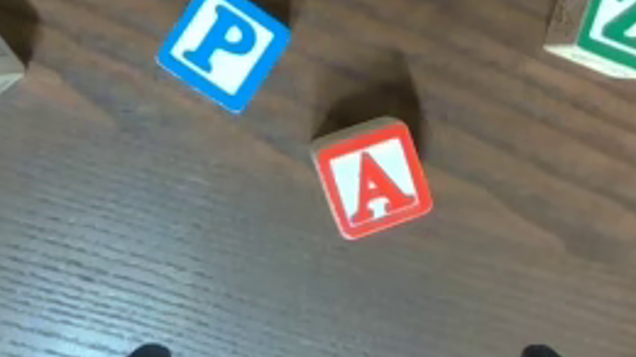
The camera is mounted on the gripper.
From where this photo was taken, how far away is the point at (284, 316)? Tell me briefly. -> Looks like 278 millimetres.
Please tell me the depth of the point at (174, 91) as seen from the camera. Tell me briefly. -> Its depth is about 265 millimetres.
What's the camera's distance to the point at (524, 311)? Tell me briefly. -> The depth is 284 millimetres.
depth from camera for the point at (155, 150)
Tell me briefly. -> 267 millimetres.
